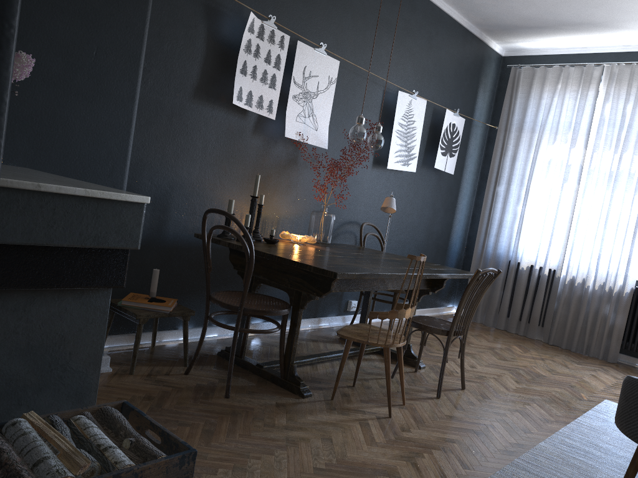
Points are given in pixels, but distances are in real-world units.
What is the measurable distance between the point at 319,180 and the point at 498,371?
1976 millimetres

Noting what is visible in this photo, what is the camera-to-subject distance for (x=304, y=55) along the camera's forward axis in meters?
3.77

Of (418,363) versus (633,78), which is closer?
(418,363)

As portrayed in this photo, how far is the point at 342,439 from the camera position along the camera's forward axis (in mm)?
2496

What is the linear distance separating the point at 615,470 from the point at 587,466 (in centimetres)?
14

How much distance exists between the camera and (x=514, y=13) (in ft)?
16.5

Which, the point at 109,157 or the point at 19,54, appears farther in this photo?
the point at 109,157

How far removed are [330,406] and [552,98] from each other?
4292 millimetres

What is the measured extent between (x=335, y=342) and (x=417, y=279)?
1.33 metres

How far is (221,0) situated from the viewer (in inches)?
130

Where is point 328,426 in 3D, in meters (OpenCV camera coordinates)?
(0.04, 0.85, 2.62)

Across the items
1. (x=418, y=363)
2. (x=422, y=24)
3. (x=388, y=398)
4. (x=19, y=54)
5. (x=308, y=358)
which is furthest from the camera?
(x=422, y=24)

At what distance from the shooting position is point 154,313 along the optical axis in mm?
2898

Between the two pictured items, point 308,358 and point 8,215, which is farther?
point 308,358

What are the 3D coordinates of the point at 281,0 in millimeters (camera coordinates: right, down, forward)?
(-249, -1637, 3650)

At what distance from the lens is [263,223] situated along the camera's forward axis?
154 inches

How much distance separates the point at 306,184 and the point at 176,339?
1.49 m

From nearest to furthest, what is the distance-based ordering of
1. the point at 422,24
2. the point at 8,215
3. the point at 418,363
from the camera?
1. the point at 8,215
2. the point at 418,363
3. the point at 422,24

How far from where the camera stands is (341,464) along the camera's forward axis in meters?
2.26

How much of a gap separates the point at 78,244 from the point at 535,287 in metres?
5.03

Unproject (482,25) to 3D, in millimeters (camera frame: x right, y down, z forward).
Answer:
(1619, -2200, 5469)

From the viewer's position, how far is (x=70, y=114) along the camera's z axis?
8.14 feet

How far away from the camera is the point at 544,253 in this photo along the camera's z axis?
564 centimetres
